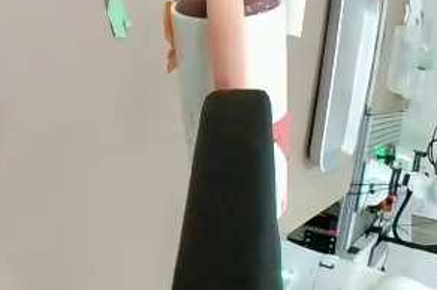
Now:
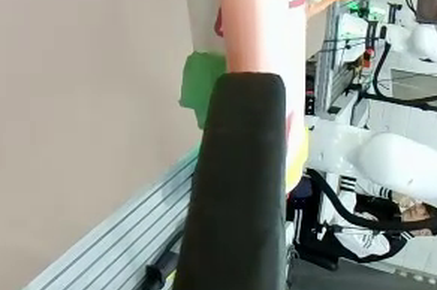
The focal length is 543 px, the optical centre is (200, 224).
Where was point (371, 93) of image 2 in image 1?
[391, 236]
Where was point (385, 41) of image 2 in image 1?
[407, 188]
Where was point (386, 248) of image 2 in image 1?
out of view
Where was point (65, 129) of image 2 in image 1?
[133, 247]
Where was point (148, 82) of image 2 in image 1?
hidden
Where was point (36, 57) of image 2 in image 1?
[121, 187]
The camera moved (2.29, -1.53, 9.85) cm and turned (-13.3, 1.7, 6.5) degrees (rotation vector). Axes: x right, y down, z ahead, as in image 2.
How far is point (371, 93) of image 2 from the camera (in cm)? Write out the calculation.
Same point in image 1: (391, 236)
Lens distortion: too large to triangulate
Depth by eye ≈ 259.5 cm
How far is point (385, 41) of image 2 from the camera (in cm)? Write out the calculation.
Same point in image 1: (407, 188)
Lens distortion: too large to triangulate
Depth by eye ≈ 203.0 cm
